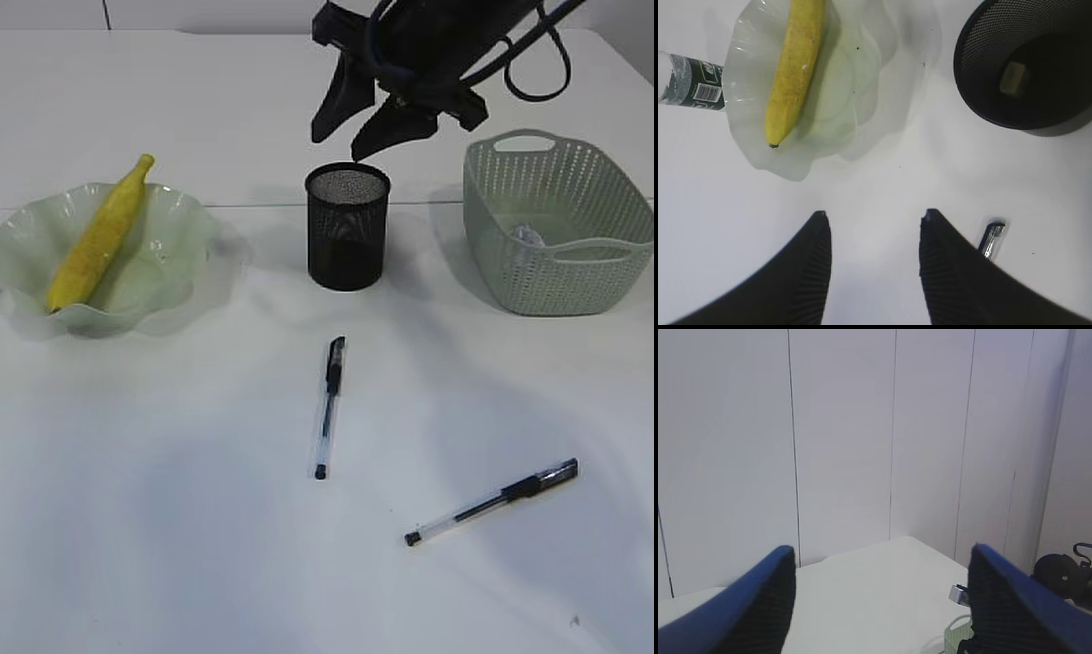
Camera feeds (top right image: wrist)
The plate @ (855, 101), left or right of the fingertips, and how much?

1.5 centimetres left

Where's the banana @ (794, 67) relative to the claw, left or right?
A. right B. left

B

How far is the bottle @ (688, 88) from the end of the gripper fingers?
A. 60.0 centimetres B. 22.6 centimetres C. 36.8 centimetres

C

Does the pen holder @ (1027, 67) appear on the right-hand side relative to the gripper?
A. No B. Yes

B

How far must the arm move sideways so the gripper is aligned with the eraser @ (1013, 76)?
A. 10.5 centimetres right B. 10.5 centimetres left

A

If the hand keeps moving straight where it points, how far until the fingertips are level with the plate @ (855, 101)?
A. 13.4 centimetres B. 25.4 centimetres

B

